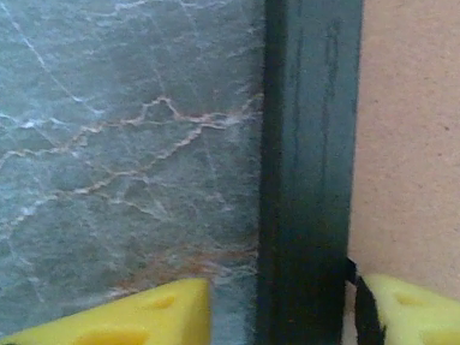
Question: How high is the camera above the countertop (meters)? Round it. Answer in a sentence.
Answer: It's 0.09 m up.

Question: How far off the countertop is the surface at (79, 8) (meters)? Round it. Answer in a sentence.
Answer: Its height is 0.00 m.

